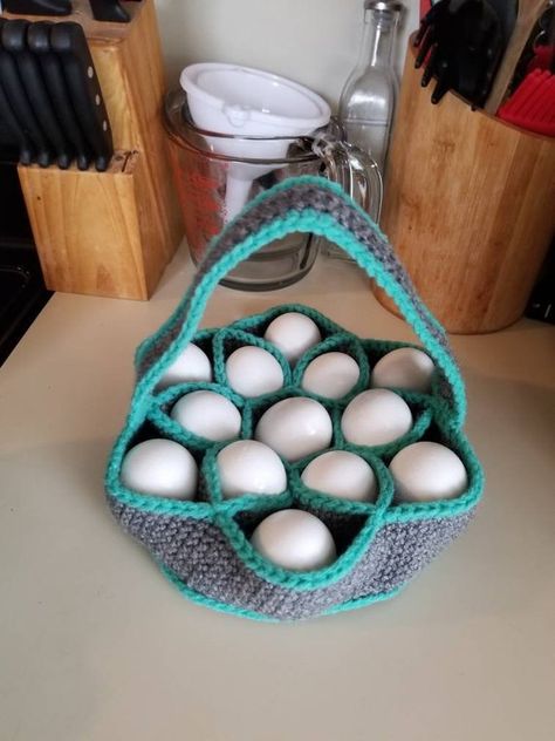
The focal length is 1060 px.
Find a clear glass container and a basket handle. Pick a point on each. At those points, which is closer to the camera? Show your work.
Clear glass container: pixel (252, 178), depth ≈ 85.7 cm
Basket handle: pixel (279, 223), depth ≈ 56.7 cm
Compare the depths: 56.7 < 85.7
Closer to the camera: basket handle
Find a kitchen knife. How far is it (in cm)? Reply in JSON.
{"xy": [83, 89], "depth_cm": 77.0}
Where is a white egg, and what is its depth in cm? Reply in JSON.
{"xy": [295, 541], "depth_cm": 59.2}
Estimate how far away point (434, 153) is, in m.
0.78
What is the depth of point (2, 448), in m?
0.75
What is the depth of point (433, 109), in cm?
75.6
